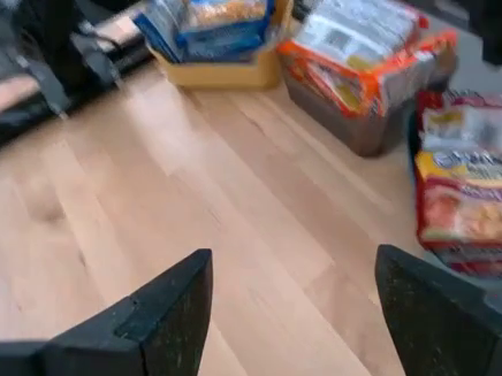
Question: Which way, and how far, should the hand shift sideways to be centered on the packet seen at [500, 199] in cm?
Answer: right: 20.3 cm

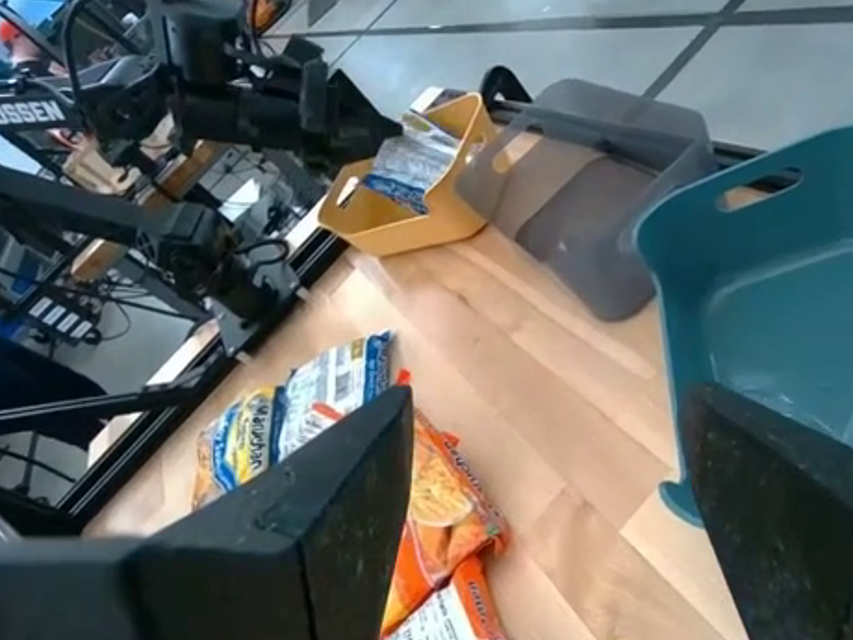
Question: Which way, and how far, should the hand shift sideways to be centered on the packet seen at [453, 622] in cm?
Answer: left: 2.7 cm

